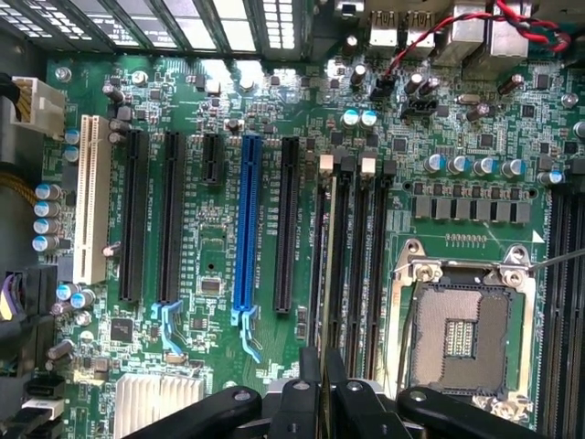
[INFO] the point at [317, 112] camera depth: 7.6 inches
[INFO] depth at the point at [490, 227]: 7.5 inches
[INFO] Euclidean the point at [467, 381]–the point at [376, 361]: 2.0 inches
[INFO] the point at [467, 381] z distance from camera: 7.5 inches
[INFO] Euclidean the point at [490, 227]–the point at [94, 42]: 9.0 inches
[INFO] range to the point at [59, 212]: 7.7 inches
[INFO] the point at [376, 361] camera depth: 7.6 inches
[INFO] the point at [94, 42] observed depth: 7.2 inches
